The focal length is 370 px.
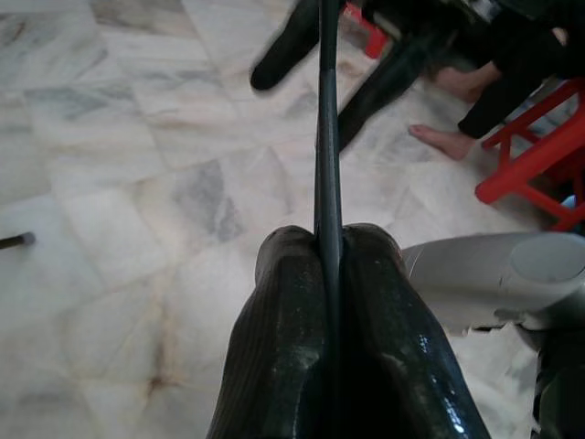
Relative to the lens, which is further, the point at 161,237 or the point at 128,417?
the point at 161,237

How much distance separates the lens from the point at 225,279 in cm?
89.3

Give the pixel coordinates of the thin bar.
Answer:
(327, 137)

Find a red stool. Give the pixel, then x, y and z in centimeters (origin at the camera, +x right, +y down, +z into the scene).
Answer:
[539,155], at (76.9, -19.8, 117.5)

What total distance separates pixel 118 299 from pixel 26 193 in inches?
13.30

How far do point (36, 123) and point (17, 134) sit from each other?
0.05 meters

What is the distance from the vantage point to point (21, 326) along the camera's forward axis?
2.478 ft

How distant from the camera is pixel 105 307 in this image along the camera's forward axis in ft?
2.61

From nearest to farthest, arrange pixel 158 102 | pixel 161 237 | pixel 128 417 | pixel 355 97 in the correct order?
pixel 355 97 < pixel 128 417 < pixel 161 237 < pixel 158 102

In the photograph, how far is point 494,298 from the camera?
304 mm

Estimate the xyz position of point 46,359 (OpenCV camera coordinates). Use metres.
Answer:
(-0.500, 0.282, 0.735)

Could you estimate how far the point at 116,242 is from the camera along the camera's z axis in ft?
2.83

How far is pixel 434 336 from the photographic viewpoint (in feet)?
0.20

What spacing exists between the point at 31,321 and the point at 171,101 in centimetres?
68.0

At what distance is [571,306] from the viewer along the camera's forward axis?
0.27m

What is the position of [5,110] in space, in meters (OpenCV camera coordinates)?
(-0.737, -0.272, 0.931)

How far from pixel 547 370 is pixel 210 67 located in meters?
1.22

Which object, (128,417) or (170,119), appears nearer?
(128,417)

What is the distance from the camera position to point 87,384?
72.4 cm
